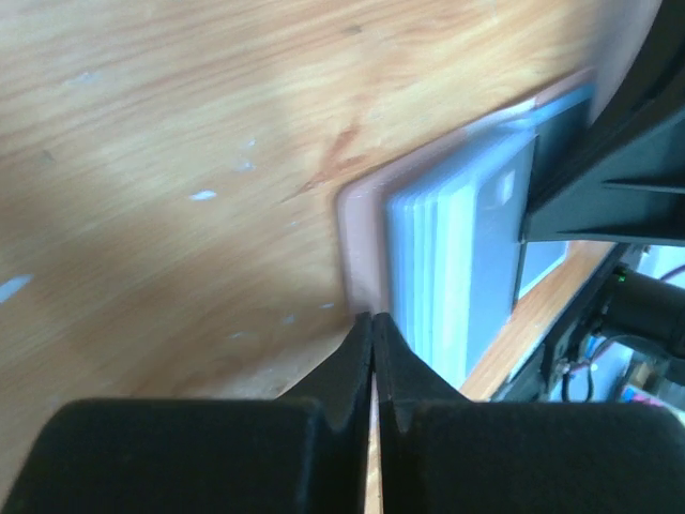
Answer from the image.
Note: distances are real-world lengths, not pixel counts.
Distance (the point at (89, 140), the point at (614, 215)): 19.2 centimeters.
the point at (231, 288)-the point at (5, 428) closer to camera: The point at (5, 428).
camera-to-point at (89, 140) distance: 8.0 centimeters.
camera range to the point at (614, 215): 18.8 centimeters.
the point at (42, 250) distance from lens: 8.1 centimeters.
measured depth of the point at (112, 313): 9.4 centimeters.
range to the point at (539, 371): 36.1 centimeters.
